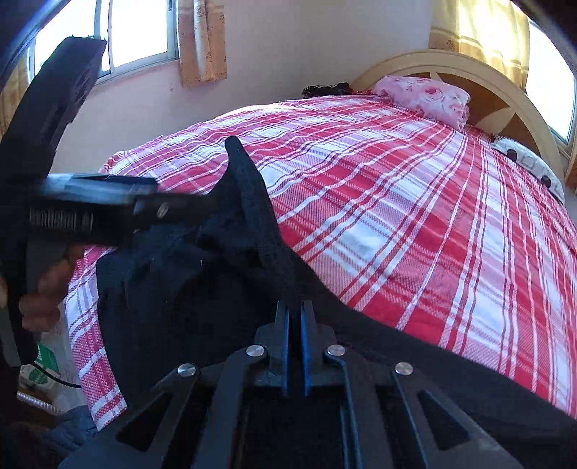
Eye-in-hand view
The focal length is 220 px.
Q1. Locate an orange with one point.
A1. Not in the image

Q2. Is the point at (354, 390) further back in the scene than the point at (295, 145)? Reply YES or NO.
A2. NO

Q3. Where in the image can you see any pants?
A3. (202, 289)

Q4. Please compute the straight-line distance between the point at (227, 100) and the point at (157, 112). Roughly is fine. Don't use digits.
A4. Five hundred twenty-three millimetres

